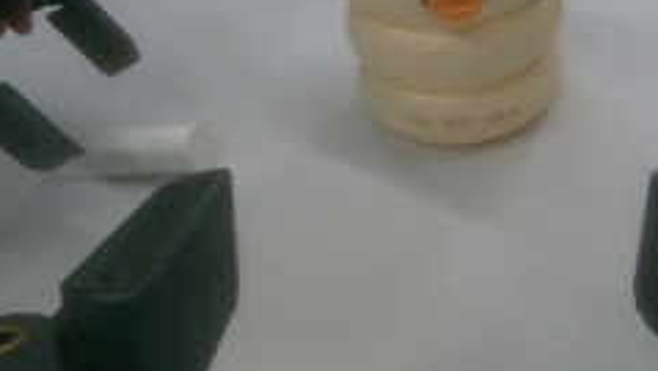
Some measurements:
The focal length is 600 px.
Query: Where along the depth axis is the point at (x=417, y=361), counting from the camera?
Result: 21.4 centimeters.
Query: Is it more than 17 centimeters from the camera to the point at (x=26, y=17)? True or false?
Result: True.
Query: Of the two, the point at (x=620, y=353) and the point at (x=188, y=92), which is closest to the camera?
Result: The point at (x=620, y=353).
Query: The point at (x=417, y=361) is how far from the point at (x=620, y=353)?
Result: 7.0 centimeters.
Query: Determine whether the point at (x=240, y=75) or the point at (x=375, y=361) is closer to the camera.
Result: The point at (x=375, y=361).
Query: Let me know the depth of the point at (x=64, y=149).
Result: 26.5 centimeters.
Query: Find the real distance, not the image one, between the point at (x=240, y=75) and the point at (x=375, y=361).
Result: 22.2 centimeters.
